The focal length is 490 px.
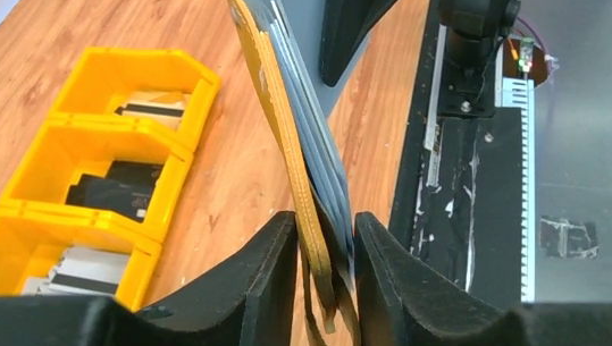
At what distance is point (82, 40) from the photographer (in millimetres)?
786

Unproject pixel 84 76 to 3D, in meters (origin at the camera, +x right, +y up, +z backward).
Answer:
(-0.291, 0.127, -0.648)

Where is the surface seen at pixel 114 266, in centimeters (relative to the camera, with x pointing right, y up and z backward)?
(-21.5, -10.4, -55.8)

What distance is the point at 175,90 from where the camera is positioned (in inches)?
26.94

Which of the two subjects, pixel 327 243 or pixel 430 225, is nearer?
pixel 327 243

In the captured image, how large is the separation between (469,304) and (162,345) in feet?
0.171

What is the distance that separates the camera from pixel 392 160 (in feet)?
1.960

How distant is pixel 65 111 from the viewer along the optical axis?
617 millimetres

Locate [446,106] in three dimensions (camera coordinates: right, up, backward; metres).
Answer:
(0.181, 0.086, -0.622)

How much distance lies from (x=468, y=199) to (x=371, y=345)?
1.600ft

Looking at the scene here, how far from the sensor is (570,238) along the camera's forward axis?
51.6 centimetres

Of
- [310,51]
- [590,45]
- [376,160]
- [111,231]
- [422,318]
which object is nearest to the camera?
[422,318]

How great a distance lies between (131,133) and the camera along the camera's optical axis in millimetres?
574

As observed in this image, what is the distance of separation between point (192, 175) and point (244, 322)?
0.563 meters

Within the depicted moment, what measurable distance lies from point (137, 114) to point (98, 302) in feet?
2.213

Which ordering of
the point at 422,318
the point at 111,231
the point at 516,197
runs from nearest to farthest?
1. the point at 422,318
2. the point at 111,231
3. the point at 516,197

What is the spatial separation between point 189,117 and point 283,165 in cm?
13.1

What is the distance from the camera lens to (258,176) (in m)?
0.611

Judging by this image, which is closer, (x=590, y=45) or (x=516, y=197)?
(x=516, y=197)

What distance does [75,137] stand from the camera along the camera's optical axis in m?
0.605

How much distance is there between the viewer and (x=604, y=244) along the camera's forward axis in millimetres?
509

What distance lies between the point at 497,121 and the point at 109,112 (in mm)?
520

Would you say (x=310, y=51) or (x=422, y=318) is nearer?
(x=422, y=318)
